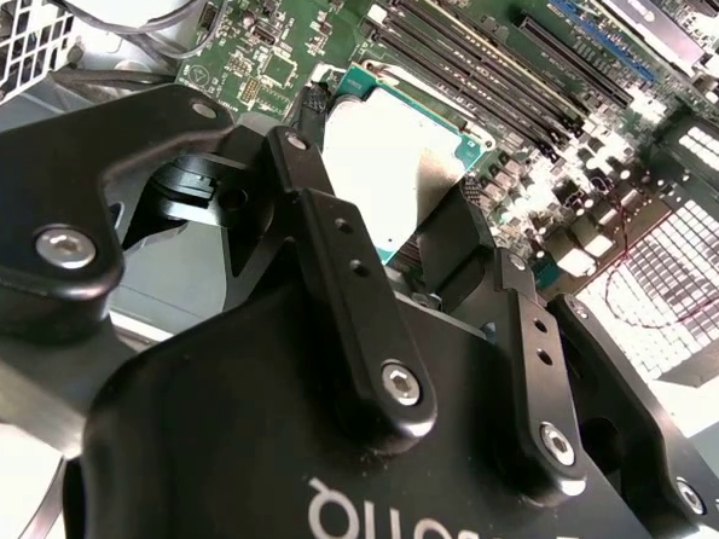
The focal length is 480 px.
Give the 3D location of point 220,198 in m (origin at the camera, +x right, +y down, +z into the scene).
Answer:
(-0.033, -0.017, 0.114)

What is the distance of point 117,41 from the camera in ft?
0.94

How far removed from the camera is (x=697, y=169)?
28.4cm

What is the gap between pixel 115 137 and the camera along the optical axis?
0.279ft

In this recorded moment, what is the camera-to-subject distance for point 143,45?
0.28 metres

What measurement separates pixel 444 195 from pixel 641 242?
0.22 meters

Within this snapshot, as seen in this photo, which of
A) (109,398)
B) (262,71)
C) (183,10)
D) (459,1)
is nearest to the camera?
(109,398)

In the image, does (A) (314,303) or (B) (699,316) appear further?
(B) (699,316)

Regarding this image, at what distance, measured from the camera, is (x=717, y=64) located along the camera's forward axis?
0.938 ft

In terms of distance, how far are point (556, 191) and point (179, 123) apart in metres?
0.30

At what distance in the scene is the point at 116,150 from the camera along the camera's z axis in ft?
0.27

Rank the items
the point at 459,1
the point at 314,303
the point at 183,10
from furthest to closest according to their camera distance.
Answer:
the point at 459,1 > the point at 183,10 > the point at 314,303

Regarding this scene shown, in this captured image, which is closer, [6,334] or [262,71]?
[6,334]

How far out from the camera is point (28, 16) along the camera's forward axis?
22.0 centimetres

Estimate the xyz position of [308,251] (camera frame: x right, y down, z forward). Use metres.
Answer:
(-0.009, -0.003, 0.087)

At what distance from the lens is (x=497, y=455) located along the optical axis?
0.08 meters

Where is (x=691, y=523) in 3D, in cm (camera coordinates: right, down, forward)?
(6.1, 4.7, 8.9)

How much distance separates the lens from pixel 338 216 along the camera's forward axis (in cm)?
9.5

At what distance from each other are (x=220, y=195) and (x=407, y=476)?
7.6cm

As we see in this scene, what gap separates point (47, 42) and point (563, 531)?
0.31 m

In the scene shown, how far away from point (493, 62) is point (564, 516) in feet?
0.87

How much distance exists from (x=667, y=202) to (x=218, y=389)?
0.34m

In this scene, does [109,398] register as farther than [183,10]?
No
